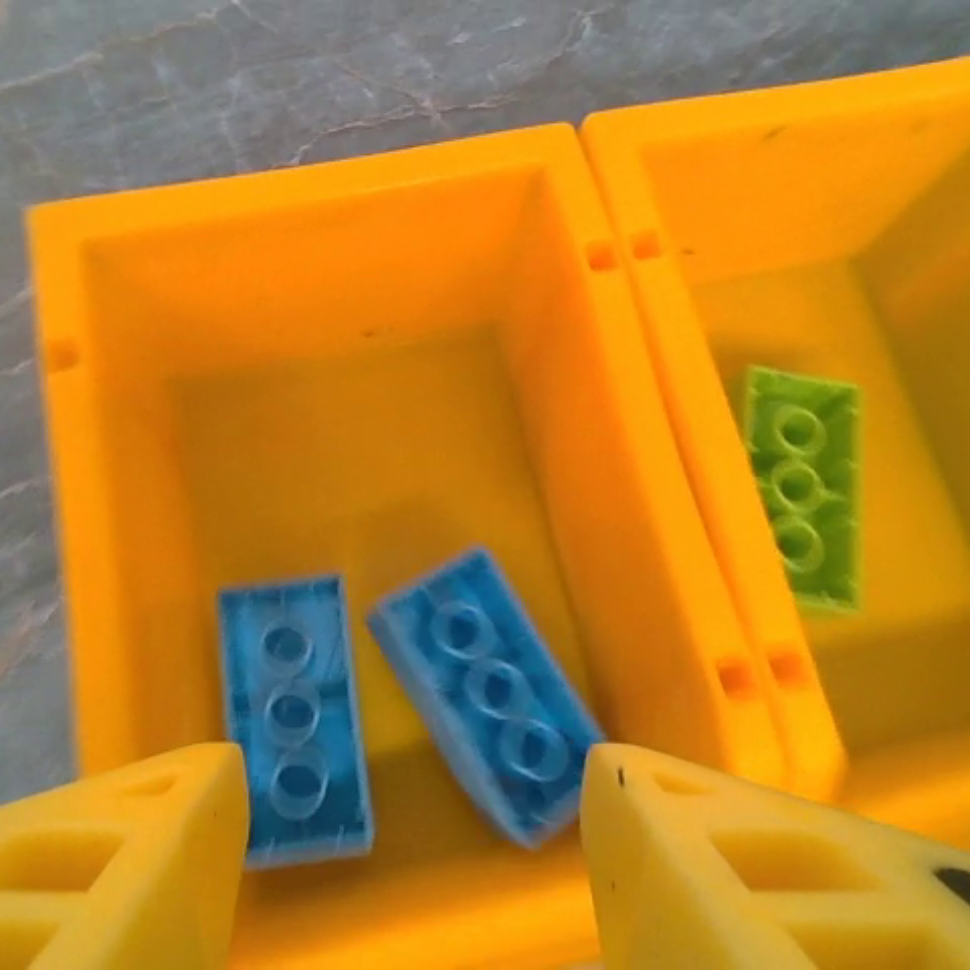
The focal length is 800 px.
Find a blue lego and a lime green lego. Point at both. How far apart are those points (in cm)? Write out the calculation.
Blue lego: pixel (508, 722), depth ≈ 18.4 cm
Lime green lego: pixel (801, 419), depth ≈ 21.6 cm
Gap in the image plane ≈ 11.2 cm
Depth gap = 21.6 − 18.4 = 3.2 cm
Total distance = √(gap in the image plane² + depth gap²) = √(11.2² + 3.2²) = 11.6 cm
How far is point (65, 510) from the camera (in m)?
0.147
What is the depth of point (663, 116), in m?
0.175
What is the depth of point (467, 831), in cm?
20.4
